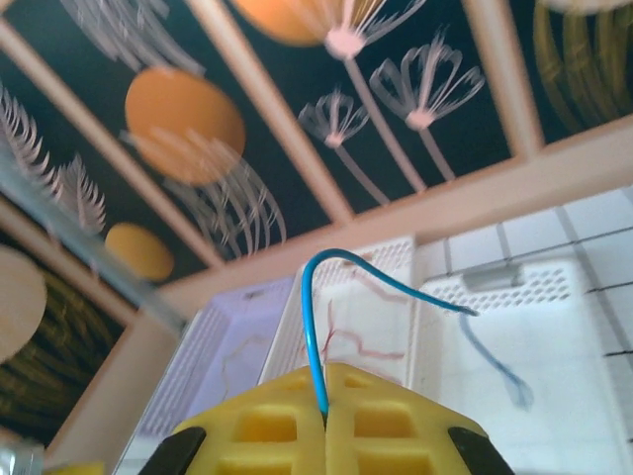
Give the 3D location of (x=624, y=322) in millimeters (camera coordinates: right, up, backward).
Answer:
(388, -101, -487)

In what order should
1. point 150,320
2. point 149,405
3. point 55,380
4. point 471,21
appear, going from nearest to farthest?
point 471,21, point 149,405, point 55,380, point 150,320

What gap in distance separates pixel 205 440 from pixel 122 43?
0.743 meters

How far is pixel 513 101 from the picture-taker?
0.600 metres

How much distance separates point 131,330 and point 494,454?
1.087m

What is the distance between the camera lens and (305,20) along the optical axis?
0.572m

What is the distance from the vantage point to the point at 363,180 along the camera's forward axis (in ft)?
2.406

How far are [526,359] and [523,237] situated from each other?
23.8 cm

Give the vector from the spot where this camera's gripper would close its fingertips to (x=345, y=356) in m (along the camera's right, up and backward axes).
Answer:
(0.049, -0.167, -0.589)

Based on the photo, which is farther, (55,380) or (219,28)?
(55,380)

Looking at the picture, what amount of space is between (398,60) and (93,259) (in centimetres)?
83.5

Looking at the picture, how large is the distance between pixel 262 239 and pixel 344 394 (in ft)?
2.653

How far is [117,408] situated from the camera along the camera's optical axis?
902 millimetres

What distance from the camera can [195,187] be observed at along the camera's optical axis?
31.84 inches

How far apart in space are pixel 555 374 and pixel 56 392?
3.016ft

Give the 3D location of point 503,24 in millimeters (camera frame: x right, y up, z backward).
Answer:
(260, 301, -536)

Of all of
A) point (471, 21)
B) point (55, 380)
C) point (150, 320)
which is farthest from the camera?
point (150, 320)

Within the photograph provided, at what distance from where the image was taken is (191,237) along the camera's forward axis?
0.903 meters

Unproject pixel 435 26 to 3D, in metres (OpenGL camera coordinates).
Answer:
(0.170, 0.306, -0.551)

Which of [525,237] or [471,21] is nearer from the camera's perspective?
[471,21]

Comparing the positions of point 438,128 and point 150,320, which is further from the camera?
point 150,320

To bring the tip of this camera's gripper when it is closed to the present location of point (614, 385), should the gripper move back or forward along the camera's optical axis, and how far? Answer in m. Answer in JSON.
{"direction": "forward", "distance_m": 0.348}

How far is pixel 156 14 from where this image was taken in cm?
60.0

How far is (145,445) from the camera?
78.9cm

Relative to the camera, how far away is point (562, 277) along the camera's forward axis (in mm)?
508

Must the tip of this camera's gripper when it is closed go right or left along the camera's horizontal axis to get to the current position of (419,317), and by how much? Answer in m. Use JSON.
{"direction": "right", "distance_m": 0.149}

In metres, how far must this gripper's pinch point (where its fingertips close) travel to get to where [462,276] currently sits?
0.523
